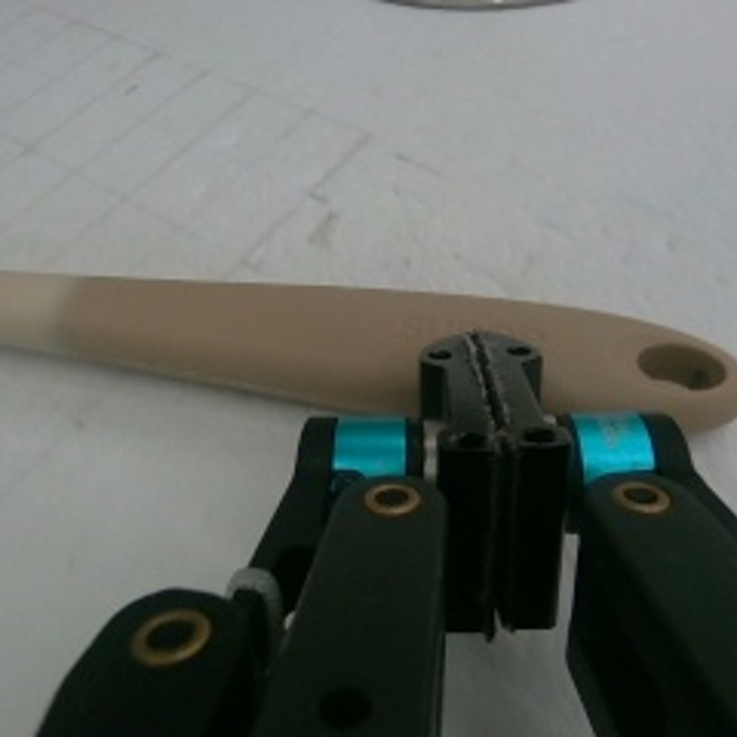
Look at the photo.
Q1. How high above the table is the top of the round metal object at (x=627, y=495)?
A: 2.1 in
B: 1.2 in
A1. B

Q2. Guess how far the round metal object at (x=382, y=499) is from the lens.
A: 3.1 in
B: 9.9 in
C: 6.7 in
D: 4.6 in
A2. A

